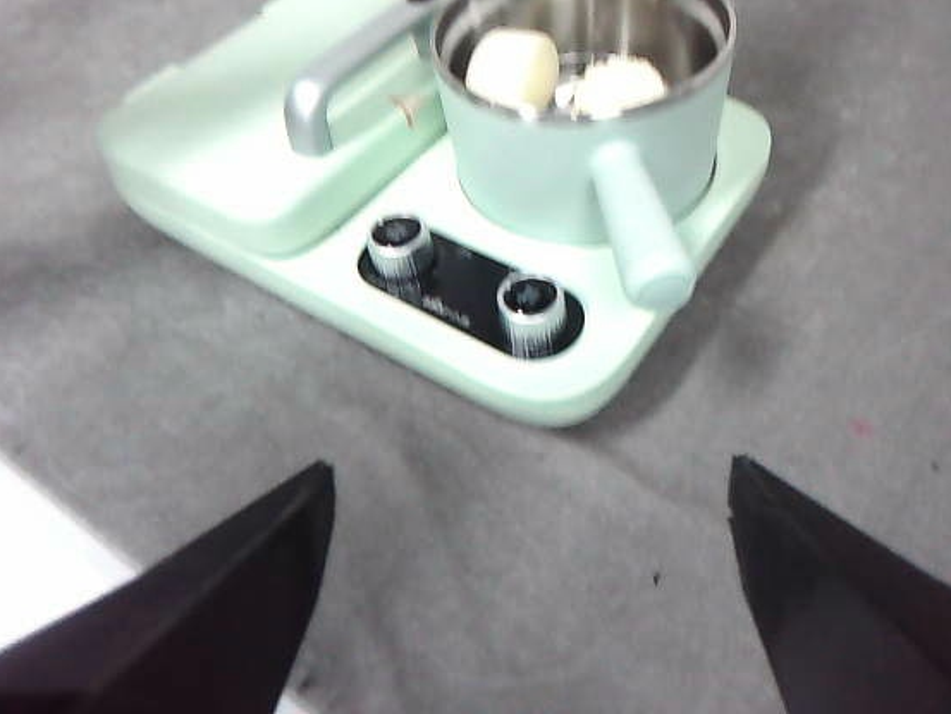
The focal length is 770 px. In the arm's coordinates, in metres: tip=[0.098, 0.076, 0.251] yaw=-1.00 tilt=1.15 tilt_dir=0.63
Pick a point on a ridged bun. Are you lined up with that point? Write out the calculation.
Ridged bun: pixel (614, 85)
Spot straight below the gripper: below the picture
Offset right in the picture ≈ 0.030 m
Offset up in the picture ≈ 0.300 m
Picture right, in the arm's axes = (cos(yaw), sin(yaw)) = (cos(-1.00), sin(-1.00)) = (0.540, -0.841)
Picture up, in the arm's axes = (-sin(yaw), cos(yaw)) = (0.841, 0.540)
Move = offset right × picture right + offset up × picture up = 0.030 × (0.540, -0.841) + 0.300 × (0.841, 0.540) = (0.268, 0.137) m
New position = tip + move = (0.098, 0.076) + (0.268, 0.137) = (0.366, 0.213) m
Distance to move = √(0.268² + 0.137²) = 0.301 m
Lined up (within 0.02 m)? 0.301 ≥ 0.02, so no
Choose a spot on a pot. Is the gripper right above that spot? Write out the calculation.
Pot: pixel (587, 128)
Spot straight below the gripper: below the picture
Offset right in the picture ≈ 0.013 m
Offset up in the picture ≈ 0.241 m
Picture right, in the arm's axes = (cos(yaw), sin(yaw)) = (cos(-1.00), sin(-1.00)) = (0.540, -0.841)
Picture up, in the arm's axes = (-sin(yaw), cos(yaw)) = (0.841, 0.540)
Move = offset right × picture right + offset up × picture up = 0.013 × (0.540, -0.841) + 0.241 × (0.841, 0.540) = (0.210, 0.119) m
New position = tip + move = (0.098, 0.076) + (0.210, 0.119) = (0.308, 0.195) m
Distance to move = √(0.210² + 0.119²) = 0.241 m
Lined up (within 0.02 m)? 0.241 ≥ 0.02, so no
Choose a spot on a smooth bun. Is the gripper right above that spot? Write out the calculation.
Smooth bun: pixel (513, 67)
Spot straight below the gripper: below the picture
Offset right in the picture ≈ -0.023 m
Offset up in the picture ≈ 0.316 m
Picture right, in the arm's axes = (cos(yaw), sin(yaw)) = (cos(-1.00), sin(-1.00)) = (0.540, -0.841)
Picture up, in the arm's axes = (-sin(yaw), cos(yaw)) = (0.841, 0.540)
Move = offset right × picture right + offset up × picture up = -0.023 × (0.540, -0.841) + 0.316 × (0.841, 0.540) = (0.253, 0.190) m
New position = tip + move = (0.098, 0.076) + (0.253, 0.190) = (0.351, 0.266) m
Distance to move = √(0.253² + 0.190²) = 0.316 m
Lined up (within 0.02 m)? 0.316 ≥ 0.02, so no
